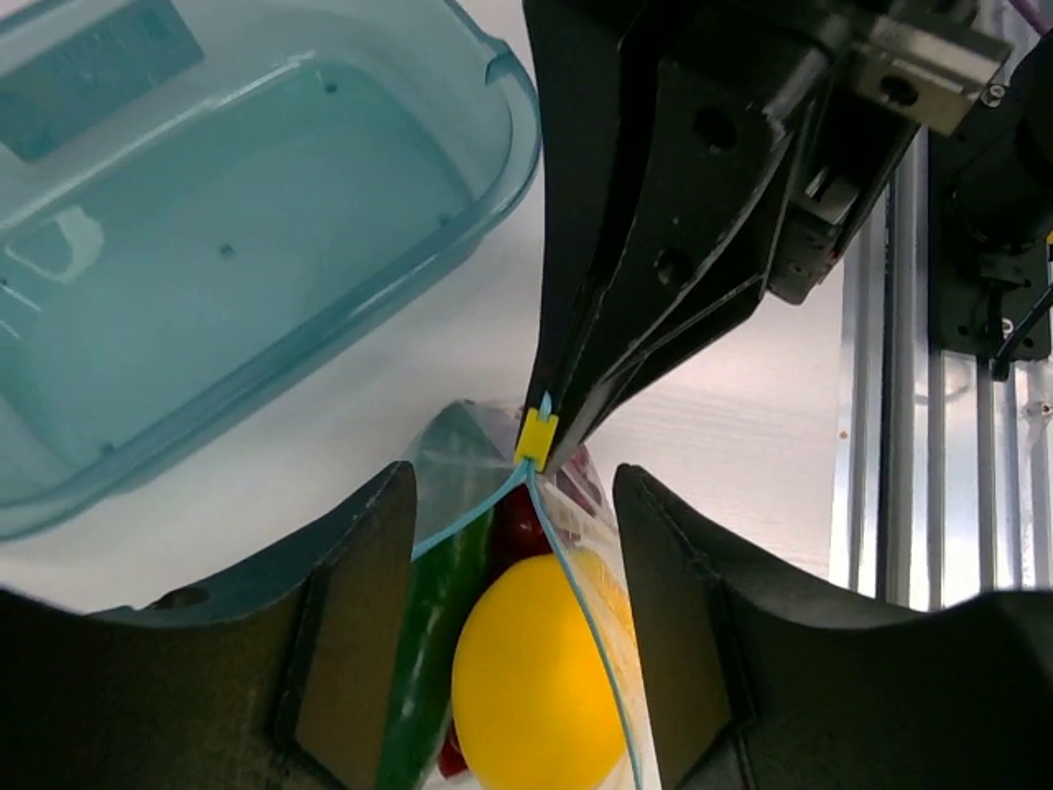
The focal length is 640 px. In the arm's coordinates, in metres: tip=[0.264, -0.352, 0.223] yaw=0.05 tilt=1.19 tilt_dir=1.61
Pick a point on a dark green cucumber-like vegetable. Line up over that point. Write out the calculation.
Dark green cucumber-like vegetable: at (451, 575)
Going straight down, the gripper lands at: (515, 538)
Offset right in the image ≈ -0.024 m
Offset up in the image ≈ -0.015 m
Image right, in the arm's axes = (cos(yaw), sin(yaw)) = (cos(0.05), sin(0.05)) = (0.999, 0.050)
Image up, in the arm's axes = (-sin(yaw), cos(yaw)) = (-0.050, 0.999)
Move = offset right × image right + offset up × image up = -0.024 × (0.999, 0.050) + (-0.015) × (-0.050, 0.999) = (-0.023, -0.016) m
Goal = tip + move = (0.264, -0.352) + (-0.023, -0.016) = (0.241, -0.368) m
Length of the move = √((-0.023)² + (-0.016)²) = 0.028 m
Lined up before moving (within 0.02 m)? 0.028 ≥ 0.02, so no
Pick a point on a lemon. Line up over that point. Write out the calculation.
Lemon: at (535, 715)
Going straight down, the gripper lands at: (515, 538)
Offset right in the image ≈ 0.007 m
Offset up in the image ≈ -0.060 m
Image right, in the arm's axes = (cos(yaw), sin(yaw)) = (cos(0.05), sin(0.05)) = (0.999, 0.050)
Image up, in the arm's axes = (-sin(yaw), cos(yaw)) = (-0.050, 0.999)
Move = offset right × image right + offset up × image up = 0.007 × (0.999, 0.050) + (-0.060) × (-0.050, 0.999) = (0.010, -0.060) m
Goal = tip + move = (0.264, -0.352) + (0.010, -0.060) = (0.274, -0.412) m
Length of the move = √(0.010² + (-0.060)²) = 0.061 m
Lined up before moving (within 0.02 m)? 0.061 ≥ 0.02, so no
